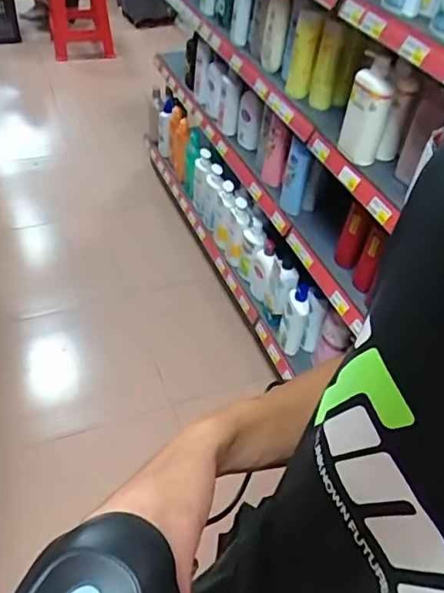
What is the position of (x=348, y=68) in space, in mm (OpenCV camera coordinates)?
(292, -528, 1224)

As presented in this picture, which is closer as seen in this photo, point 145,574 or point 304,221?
point 145,574

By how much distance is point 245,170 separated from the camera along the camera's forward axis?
1.666 metres

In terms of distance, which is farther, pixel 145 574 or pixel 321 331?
pixel 321 331

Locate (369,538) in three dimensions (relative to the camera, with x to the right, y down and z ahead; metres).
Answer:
(0.076, 0.125, 0.276)

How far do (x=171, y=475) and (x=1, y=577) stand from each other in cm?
127.2

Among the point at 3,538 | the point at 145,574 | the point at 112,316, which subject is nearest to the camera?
the point at 145,574

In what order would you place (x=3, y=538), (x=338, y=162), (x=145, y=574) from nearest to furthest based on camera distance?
1. (x=145, y=574)
2. (x=338, y=162)
3. (x=3, y=538)

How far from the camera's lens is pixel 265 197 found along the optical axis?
5.067ft

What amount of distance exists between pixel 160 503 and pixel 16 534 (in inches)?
51.53

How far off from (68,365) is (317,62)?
1242 millimetres

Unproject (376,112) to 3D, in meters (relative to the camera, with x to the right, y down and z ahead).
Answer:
(0.307, -0.364, 1.052)

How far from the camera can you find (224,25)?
1548 mm

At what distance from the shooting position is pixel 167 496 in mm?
299

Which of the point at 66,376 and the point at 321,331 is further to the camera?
the point at 66,376

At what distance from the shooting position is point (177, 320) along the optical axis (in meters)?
2.079

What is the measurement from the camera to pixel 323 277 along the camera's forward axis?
1.364 meters

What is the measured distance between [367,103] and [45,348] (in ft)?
4.363

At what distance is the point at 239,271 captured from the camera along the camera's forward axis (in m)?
1.795

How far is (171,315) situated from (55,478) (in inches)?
30.04

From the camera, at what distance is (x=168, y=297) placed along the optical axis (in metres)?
2.071

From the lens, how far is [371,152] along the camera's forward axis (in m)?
1.121

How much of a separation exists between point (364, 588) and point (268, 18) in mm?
1344
